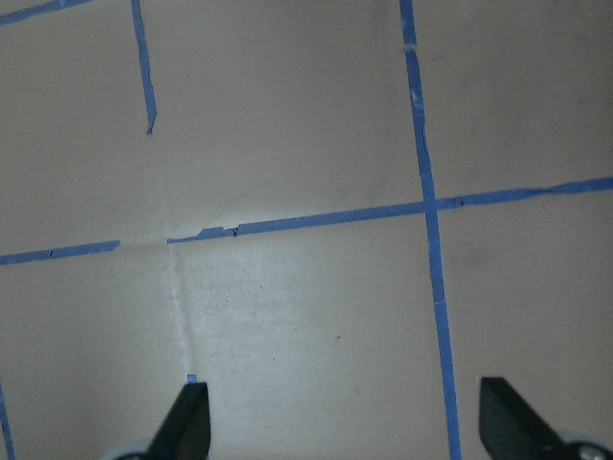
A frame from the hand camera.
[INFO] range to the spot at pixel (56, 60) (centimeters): 44.1
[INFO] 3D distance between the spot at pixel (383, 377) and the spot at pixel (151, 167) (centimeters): 29.8
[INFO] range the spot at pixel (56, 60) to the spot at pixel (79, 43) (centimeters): 3.1
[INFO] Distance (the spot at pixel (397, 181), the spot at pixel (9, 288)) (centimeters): 42.8
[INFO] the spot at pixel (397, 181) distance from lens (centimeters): 39.0
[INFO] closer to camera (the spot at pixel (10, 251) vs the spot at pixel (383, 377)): spot at pixel (383, 377)
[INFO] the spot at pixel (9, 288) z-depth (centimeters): 48.3
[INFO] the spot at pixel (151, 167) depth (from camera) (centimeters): 43.4
